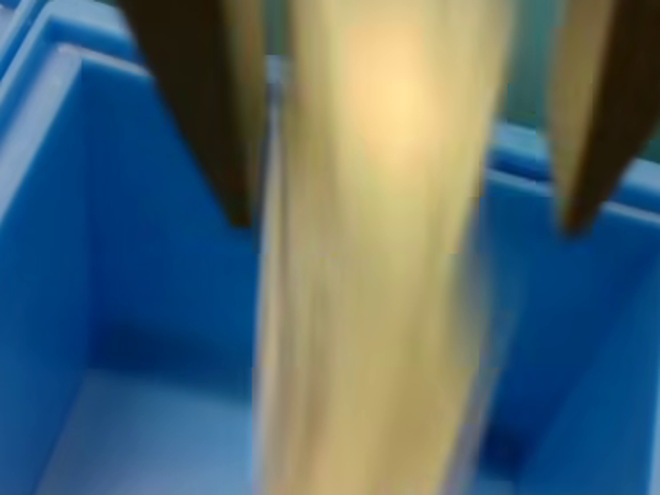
- Work out how far point [11, 116] is from the camera's viewpoint. In cm, please.
- 21.4 cm.
- Work out how far point [180, 472] is from the camera's viewpoint. In cm, please.
- 31.5 cm.
- Work out how far point [31, 396] is from the camera's viewpoint. In cm, please.
- 27.1 cm.
- Work out how far point [80, 481] is from the camera's viewpoint. In cm, please.
- 30.9 cm.
- Work out how far point [158, 320] is from the camera's viewpoint. In cm, please.
- 31.4 cm.
- Work out how far point [20, 279] is from the camera's viewpoint. In cm, please.
- 23.1 cm.
